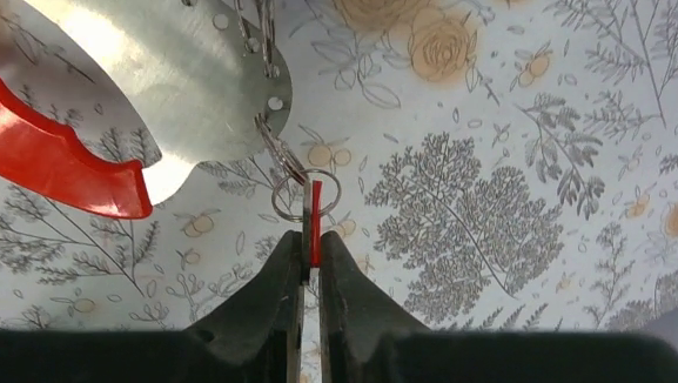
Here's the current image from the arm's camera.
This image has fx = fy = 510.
The estimated depth of the surface at <632, 196> from the camera is 0.312m.
The depth of the surface at <44, 89> is 0.169m.
The estimated depth of the surface at <167, 381> from the camera is 0.031m.
The scene depth at the surface at <15, 262> is 0.206m.
In this photo, of the surface at <196, 289> and the surface at <88, 98>, the more distant one is the surface at <196, 289>.
The estimated distance from the surface at <15, 262> to the surface at <632, 196> is 0.330m.
Looking through the camera, the surface at <436, 167> is about 0.248m away.
